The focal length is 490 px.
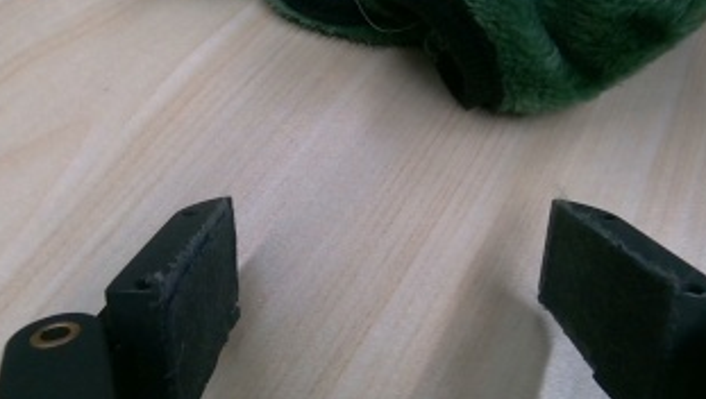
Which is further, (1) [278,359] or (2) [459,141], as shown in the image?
(2) [459,141]

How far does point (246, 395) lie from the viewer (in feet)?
0.318

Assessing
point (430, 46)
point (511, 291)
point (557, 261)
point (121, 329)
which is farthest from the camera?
point (430, 46)

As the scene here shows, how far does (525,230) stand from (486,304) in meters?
0.022

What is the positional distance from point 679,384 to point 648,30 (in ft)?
0.252

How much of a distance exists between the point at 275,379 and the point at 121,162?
66 millimetres

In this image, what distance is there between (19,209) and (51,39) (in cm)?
5.6

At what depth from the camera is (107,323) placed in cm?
6.1

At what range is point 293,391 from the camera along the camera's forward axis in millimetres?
98

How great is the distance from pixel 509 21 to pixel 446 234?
0.051 m

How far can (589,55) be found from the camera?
0.114 metres

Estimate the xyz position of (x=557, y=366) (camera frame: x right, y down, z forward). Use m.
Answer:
(0.043, 0.035, 0.103)

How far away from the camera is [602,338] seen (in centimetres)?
7.7

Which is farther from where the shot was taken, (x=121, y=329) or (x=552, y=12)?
(x=552, y=12)

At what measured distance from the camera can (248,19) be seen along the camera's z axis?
148 mm

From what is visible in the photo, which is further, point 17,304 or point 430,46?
point 430,46

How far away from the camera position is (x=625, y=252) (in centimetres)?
7.1

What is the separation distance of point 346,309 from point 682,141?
0.338 ft

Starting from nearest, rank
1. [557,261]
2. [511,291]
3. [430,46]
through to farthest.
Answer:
[557,261], [511,291], [430,46]

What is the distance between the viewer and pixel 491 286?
0.364ft

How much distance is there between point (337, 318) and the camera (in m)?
0.105

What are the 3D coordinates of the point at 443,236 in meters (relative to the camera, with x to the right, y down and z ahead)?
(0.021, 0.009, 0.116)

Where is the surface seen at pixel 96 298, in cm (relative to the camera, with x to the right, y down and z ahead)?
(-5.5, 2.1, 10.4)
